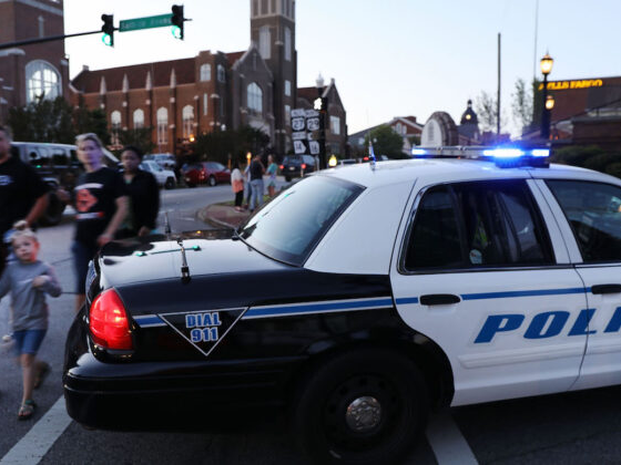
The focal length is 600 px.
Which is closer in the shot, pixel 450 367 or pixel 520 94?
pixel 450 367

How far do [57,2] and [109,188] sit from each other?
53.0 meters

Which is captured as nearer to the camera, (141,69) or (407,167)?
(407,167)

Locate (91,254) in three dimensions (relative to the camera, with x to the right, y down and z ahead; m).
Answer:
(-1.86, 0.18, 5.08)

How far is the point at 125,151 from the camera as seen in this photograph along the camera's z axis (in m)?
5.91

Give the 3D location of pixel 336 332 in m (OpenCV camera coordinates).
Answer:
(0.12, 0.48, 2.88)

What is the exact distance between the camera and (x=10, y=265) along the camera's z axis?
3927 millimetres

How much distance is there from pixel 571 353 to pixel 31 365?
10.8 feet

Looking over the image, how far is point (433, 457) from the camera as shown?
10.7ft

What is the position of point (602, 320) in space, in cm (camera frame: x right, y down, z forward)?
(163, 49, 337)

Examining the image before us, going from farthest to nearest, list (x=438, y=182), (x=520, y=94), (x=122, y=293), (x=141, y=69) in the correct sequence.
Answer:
(x=141, y=69)
(x=520, y=94)
(x=438, y=182)
(x=122, y=293)

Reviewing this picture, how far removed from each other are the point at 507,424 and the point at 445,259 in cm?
127

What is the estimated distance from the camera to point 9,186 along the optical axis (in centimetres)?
485

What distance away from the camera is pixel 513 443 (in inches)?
136

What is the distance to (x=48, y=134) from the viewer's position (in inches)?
1226

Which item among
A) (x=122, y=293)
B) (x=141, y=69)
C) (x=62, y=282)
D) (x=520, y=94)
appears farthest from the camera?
(x=141, y=69)

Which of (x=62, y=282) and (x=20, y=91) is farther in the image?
(x=20, y=91)

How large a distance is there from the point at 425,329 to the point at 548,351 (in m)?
0.79

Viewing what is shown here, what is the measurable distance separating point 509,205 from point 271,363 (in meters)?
1.61

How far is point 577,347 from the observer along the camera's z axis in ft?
11.0

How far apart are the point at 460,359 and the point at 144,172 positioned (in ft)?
12.5

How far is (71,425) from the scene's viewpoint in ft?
12.2

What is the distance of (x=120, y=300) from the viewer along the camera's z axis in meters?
2.79
